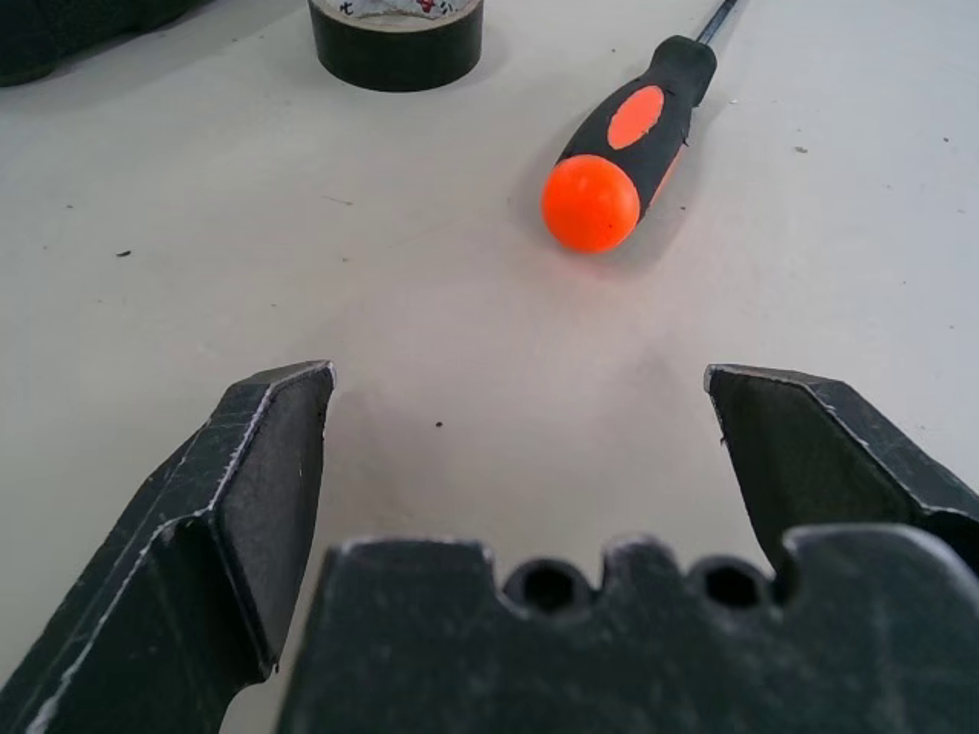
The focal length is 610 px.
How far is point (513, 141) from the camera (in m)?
0.18
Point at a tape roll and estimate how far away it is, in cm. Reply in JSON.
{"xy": [393, 32], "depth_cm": 17.2}
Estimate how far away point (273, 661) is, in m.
0.07
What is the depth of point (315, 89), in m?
0.18
